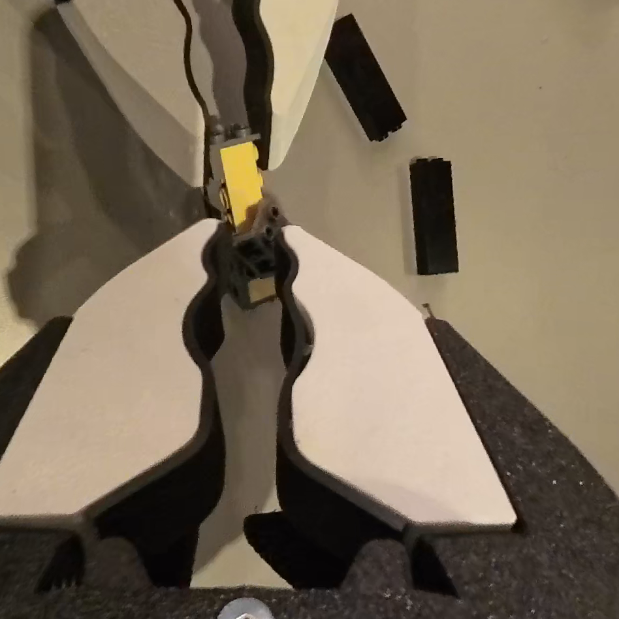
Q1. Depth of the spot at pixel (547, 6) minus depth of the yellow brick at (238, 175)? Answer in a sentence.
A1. The spot at pixel (547, 6) is more remote from the camera than the yellow brick at (238, 175) by 0.116m.

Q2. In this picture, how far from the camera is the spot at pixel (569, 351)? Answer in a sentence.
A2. From the look of it, the spot at pixel (569, 351) is 0.279m from the camera.

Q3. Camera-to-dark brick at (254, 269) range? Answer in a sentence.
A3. In this image, the depth of the dark brick at (254, 269) is roughly 0.153m.

